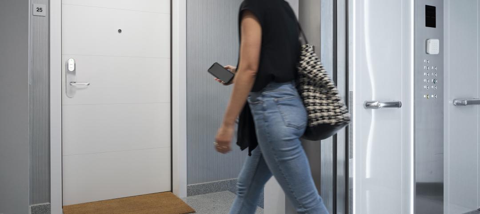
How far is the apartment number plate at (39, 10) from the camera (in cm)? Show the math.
Opposite edges: (32, 10), (46, 10)
Real size ≈ 9.9 cm
Size in the image = 46 - 32 = 14 px
Focal length ≈ 360 px
Distance from the camera = focal length * real size / size in the image = 360 * 9.9 / 14 = 254.6 cm
